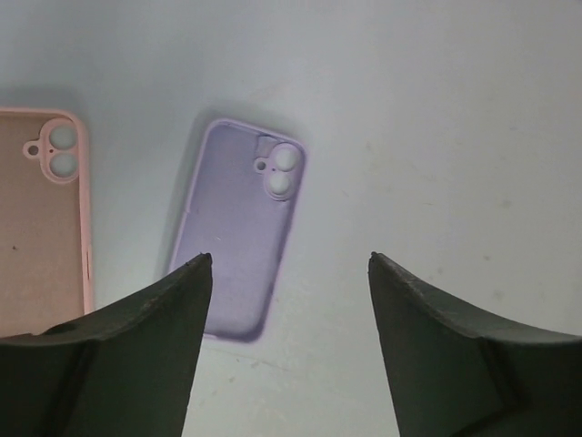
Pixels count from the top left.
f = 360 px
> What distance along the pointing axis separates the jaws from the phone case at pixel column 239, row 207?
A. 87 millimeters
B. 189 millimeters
A.
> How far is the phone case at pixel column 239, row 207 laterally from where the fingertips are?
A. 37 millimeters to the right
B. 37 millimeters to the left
B.
